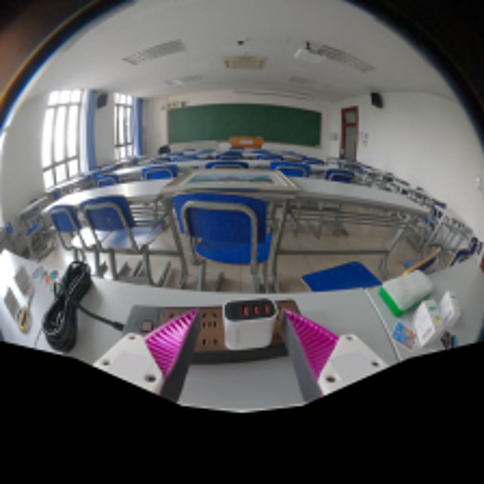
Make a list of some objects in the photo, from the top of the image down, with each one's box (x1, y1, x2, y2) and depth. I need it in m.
1. blue curtain: [132, 97, 143, 156]; 4.549 m
2. green chalkboard: [169, 104, 322, 147]; 5.484 m
3. blue chair: [270, 162, 311, 177]; 1.636 m
4. blue chair: [140, 164, 177, 179]; 1.626 m
5. framed picture: [162, 169, 300, 194]; 0.956 m
6. blue chair: [324, 169, 354, 184]; 1.625 m
7. blue chair: [95, 173, 119, 188]; 1.500 m
8. blue chair: [173, 192, 272, 292]; 0.746 m
9. blue chair: [80, 197, 164, 285]; 0.785 m
10. blue chair: [302, 261, 380, 292]; 0.821 m
11. brown power strip: [160, 300, 300, 352]; 0.198 m

